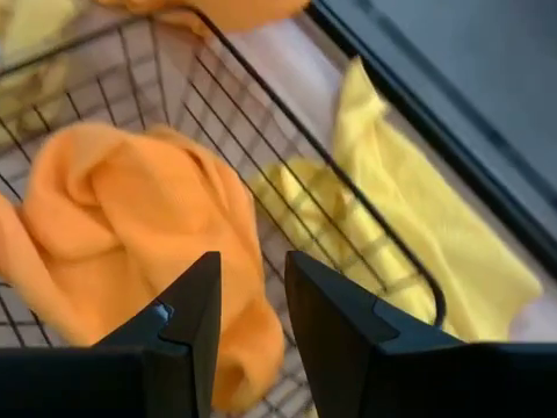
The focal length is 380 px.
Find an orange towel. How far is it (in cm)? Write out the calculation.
Location: (137, 203)
Opposite edges: (68, 340), (193, 143)
Span in pixels = sqrt((193 - 68)**2 + (340 - 143)**2) = 233 px
Real span ~ 15.7 cm
Distance from the camera = focal length * real span / span in pixels = 380 * 15.7 / 233 = 25.6 cm
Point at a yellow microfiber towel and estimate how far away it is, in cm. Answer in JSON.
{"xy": [490, 286], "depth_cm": 33.1}
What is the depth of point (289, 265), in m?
0.10
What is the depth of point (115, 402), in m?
0.04
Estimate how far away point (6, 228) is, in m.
0.22
